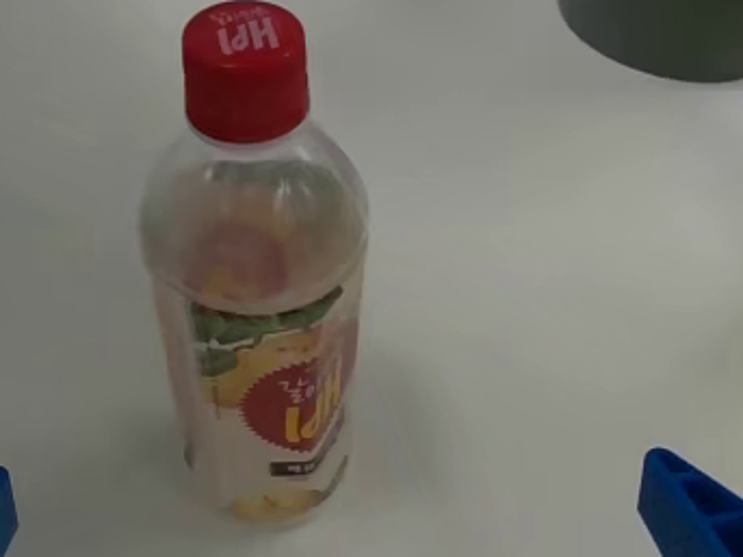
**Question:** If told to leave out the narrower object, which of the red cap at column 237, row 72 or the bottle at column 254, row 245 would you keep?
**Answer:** the bottle

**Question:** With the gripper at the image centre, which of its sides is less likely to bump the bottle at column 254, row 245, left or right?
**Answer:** right

